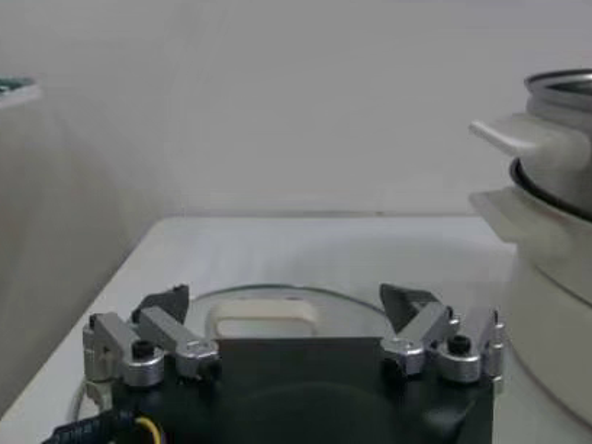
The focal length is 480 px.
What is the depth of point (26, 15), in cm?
65.9
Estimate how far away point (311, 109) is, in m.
0.66
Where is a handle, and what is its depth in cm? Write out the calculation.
Location: (549, 144)
Edges: (474, 122), (589, 158)
Size in pixels = sqrt((589 - 474)**2 + (158 - 122)**2) = 121 px
True size ~ 8.0 cm
Distance from the camera = focal length * true size / size in pixels = 480 * 8.0 / 121 = 31.7 cm
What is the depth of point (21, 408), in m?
0.36
